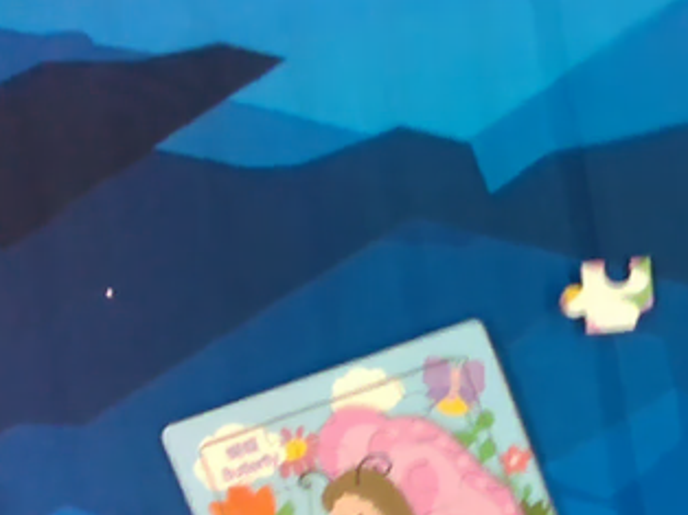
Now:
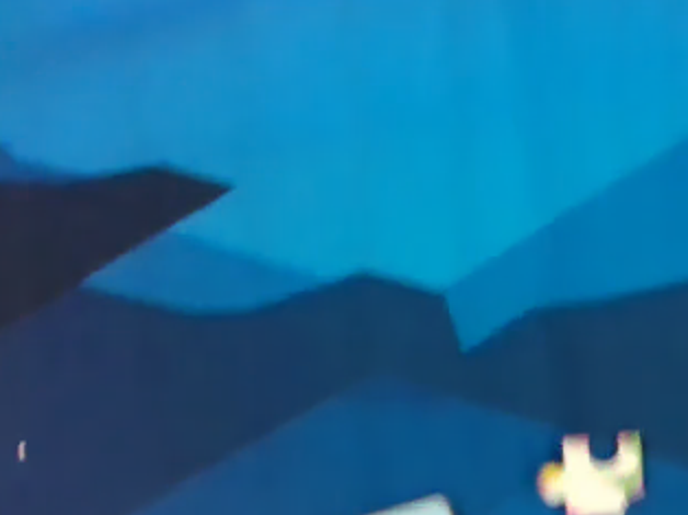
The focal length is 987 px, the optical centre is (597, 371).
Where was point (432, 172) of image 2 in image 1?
[457, 34]
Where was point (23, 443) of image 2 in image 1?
[112, 287]
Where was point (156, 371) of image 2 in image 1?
[225, 220]
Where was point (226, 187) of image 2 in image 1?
[279, 59]
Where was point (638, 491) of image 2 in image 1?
[649, 305]
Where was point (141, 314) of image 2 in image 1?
[210, 170]
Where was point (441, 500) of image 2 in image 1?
[477, 323]
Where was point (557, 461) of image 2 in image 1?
[576, 283]
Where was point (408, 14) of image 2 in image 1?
out of view
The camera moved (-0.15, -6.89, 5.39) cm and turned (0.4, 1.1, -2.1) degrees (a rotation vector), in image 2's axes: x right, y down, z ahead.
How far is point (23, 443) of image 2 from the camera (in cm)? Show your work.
Match in image 1: (112, 287)
Lens distortion: small
Without the rotation = (112, 287) rotated by (-0.4, -1.1, 2.1) degrees = (92, 275)
Parallax in y = 275 - 443 = -168 px
Pixels from centre = 275 - 371 = -96 px
Depth = (focal length * move down - pixels from centre * move ahead) / parallax = (987 * (-6.89) - (-96) * 5.39) / (-168) = (-6800.43 - (-517.44)) / (-168) = -6282.99 / (-168) = 37.4 cm
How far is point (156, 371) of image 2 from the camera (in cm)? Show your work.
Match in image 1: (225, 220)
Lens distortion: small
Without the rotation = (225, 220) rotated by (-0.4, -1.1, 2.1) degrees = (209, 212)
Parallax in y = 212 - 371 = -159 px
Pixels from centre = 212 - 371 = -159 px
Depth = (focal length * move down - pixels from centre * move ahead) / parallax = (987 * (-6.89) - (-159) * 5.39) / (-159) = (-6800.43 - (-857.01)) / (-159) = -5943.42 / (-159) = 37.4 cm
